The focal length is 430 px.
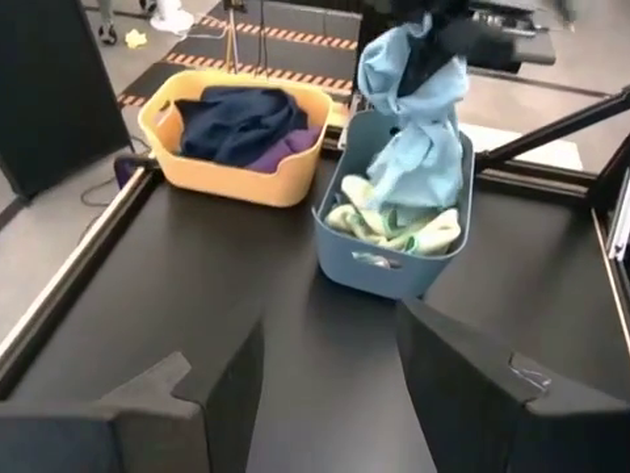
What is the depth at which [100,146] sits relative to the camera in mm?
1832

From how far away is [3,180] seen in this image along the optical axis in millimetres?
1784

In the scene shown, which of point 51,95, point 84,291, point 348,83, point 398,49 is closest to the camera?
point 398,49

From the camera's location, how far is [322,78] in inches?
93.97

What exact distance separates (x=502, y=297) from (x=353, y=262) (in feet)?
0.76

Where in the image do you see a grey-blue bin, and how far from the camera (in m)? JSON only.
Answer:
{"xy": [376, 256], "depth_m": 0.488}

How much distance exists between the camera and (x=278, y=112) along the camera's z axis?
603mm

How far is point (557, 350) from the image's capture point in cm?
54.5

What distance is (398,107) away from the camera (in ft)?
1.51

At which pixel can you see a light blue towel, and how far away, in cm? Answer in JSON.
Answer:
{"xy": [411, 125], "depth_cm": 47.8}

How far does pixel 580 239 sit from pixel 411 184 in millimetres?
343

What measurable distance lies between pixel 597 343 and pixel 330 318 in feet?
1.12

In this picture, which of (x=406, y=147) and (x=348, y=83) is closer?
(x=406, y=147)

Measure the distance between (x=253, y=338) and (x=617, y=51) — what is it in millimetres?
3805

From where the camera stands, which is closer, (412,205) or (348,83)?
(412,205)

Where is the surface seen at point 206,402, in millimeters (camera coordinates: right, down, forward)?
(-15, 23, 58)

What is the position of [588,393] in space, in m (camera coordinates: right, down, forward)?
(0.039, 0.022, 0.062)

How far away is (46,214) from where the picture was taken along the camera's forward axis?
1673 millimetres

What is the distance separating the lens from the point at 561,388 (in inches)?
2.49
